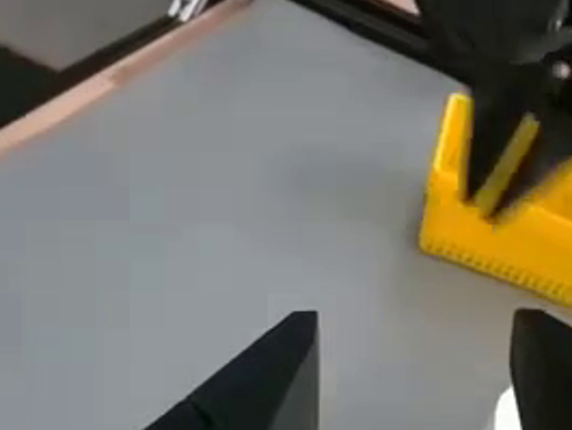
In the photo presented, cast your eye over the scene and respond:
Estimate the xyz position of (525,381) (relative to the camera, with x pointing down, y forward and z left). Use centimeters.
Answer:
(2.4, 9.7, -3.4)

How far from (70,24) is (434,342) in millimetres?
2089

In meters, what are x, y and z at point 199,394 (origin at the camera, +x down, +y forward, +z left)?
(0.019, 0.078, 0.009)

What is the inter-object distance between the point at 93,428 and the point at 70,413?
14 millimetres

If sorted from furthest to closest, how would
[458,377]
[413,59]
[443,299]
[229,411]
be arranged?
1. [413,59]
2. [443,299]
3. [458,377]
4. [229,411]

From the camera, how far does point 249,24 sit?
0.67 metres

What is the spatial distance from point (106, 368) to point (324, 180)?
0.22 metres

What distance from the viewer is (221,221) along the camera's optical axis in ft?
1.50

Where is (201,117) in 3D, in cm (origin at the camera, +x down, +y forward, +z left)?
(-7.3, 53.9, 6.1)

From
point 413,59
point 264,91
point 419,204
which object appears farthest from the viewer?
point 413,59

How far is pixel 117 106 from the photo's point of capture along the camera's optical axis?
0.53 m

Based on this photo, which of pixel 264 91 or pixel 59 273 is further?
pixel 264 91

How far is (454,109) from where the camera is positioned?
51.0 cm

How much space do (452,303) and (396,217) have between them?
0.08 metres

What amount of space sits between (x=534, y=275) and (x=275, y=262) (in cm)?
17.0

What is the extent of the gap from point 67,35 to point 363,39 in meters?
1.71

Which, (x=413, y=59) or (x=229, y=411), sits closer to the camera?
(x=229, y=411)

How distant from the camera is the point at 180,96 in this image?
55.3cm

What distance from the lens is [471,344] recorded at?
41.8cm

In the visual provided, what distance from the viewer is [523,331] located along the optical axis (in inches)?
3.92

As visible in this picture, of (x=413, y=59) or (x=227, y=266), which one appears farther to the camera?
(x=413, y=59)

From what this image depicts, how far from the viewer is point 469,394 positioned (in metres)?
0.39

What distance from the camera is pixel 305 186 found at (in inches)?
19.74
